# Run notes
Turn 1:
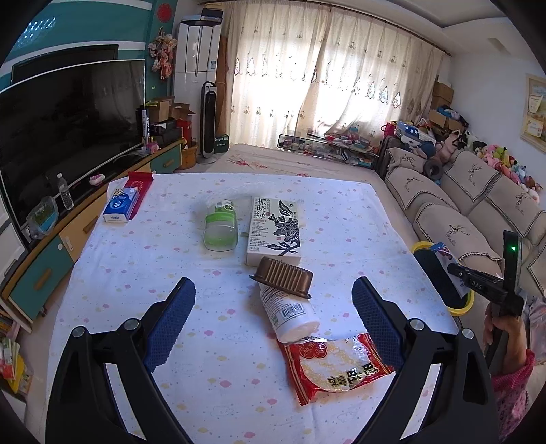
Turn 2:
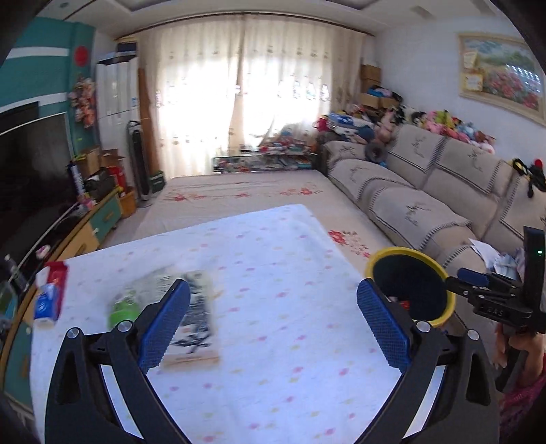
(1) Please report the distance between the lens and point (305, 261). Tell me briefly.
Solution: Depth: 34.9 cm.
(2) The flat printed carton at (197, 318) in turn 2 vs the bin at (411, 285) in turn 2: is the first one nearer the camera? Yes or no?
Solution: Yes.
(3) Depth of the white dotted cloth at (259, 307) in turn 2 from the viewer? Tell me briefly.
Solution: The depth is 27.0 cm.
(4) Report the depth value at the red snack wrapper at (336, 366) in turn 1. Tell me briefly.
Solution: Depth: 17.3 cm.
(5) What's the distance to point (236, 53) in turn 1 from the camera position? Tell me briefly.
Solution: About 202.9 cm.
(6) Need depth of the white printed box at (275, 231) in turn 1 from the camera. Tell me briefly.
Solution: Depth: 29.7 cm.
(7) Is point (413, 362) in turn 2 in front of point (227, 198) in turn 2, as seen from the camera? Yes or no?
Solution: Yes.
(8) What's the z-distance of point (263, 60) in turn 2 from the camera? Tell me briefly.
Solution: The depth is 201.8 cm.
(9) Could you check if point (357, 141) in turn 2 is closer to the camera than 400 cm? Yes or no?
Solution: Yes.
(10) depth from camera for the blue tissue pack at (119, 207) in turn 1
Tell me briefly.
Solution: 30.7 cm or so.
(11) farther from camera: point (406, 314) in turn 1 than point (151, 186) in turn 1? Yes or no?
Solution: No.
